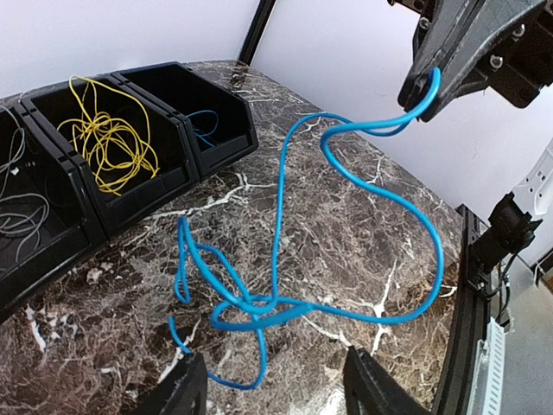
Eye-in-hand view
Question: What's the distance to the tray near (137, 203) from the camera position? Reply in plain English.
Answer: Approximately 241 mm.

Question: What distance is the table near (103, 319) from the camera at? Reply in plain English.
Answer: 196 mm.

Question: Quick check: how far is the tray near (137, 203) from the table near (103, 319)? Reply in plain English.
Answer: They're about 103 mm apart.

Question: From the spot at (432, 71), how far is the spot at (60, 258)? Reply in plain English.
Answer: That's roughly 243 mm.

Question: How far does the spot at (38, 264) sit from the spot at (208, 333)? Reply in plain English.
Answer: Around 144 mm.

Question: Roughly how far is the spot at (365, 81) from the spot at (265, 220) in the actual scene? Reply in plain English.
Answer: I get 517 mm.

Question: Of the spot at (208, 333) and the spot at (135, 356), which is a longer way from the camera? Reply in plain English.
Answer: It's the spot at (208, 333).

